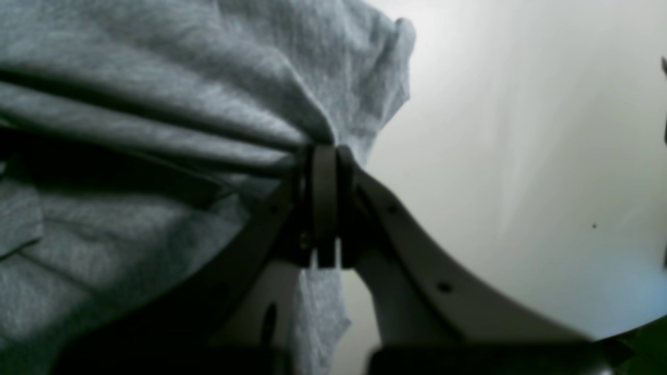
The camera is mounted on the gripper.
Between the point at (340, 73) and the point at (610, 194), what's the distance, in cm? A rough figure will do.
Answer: about 35 cm
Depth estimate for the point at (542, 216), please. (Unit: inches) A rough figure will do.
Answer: about 10 in
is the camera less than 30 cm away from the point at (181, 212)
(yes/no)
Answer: yes
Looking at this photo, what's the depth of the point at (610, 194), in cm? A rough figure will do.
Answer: about 31 cm
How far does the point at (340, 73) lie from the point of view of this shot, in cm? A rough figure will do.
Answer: about 13 cm
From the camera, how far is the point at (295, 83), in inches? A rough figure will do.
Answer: about 4 in
